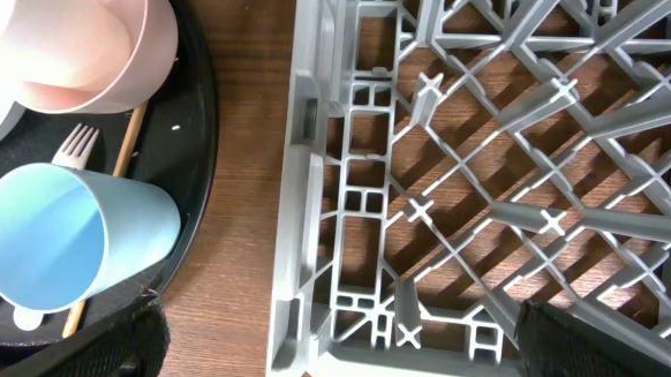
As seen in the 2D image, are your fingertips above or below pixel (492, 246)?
Below.
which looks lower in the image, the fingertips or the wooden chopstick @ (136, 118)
The fingertips.
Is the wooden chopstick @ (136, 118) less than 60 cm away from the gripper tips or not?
Yes.
